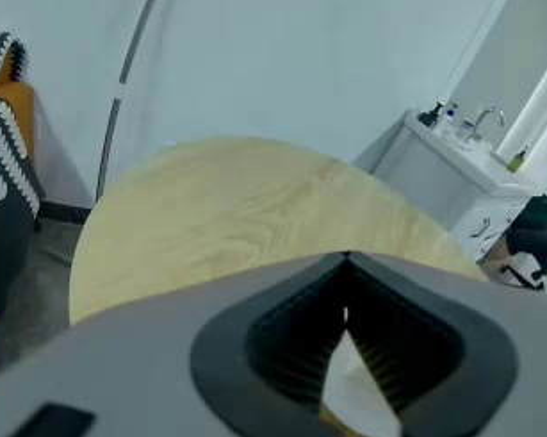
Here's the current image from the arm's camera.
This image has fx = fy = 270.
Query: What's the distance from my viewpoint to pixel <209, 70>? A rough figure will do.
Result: 69 centimeters
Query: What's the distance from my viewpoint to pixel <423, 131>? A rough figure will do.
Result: 95 centimeters
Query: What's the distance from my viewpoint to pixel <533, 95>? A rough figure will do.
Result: 152 centimeters
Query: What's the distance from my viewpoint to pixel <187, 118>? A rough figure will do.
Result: 79 centimeters
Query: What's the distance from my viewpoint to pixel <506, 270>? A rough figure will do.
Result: 188 centimeters
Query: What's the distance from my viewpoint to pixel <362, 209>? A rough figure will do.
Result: 47 centimeters
